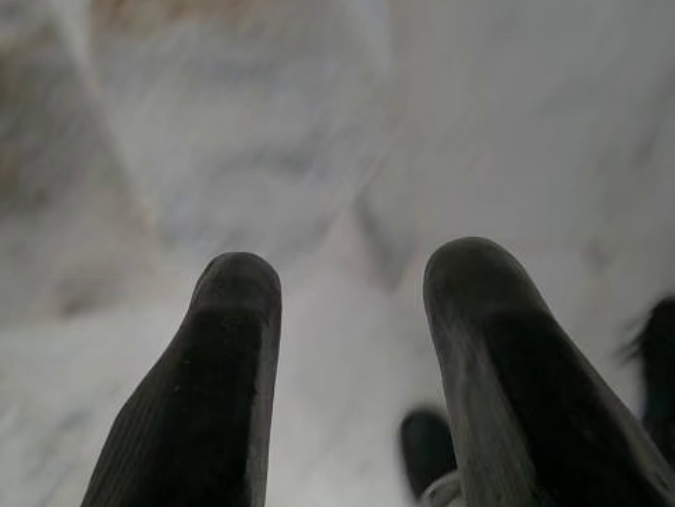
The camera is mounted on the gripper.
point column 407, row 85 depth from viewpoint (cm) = 65
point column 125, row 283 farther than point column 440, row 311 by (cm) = 56
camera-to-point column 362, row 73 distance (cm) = 65
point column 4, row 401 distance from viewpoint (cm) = 66
